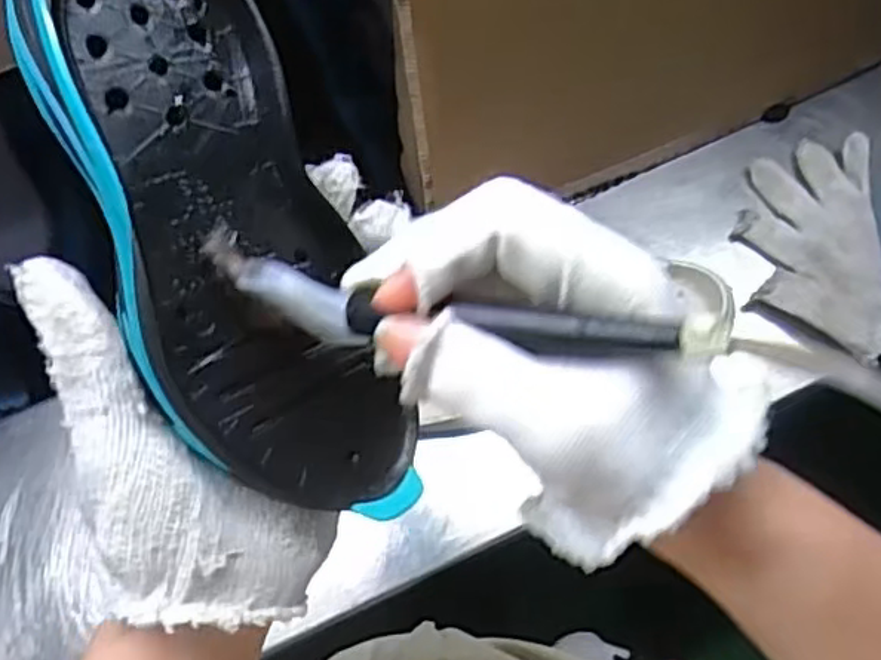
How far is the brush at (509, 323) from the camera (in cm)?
25.3
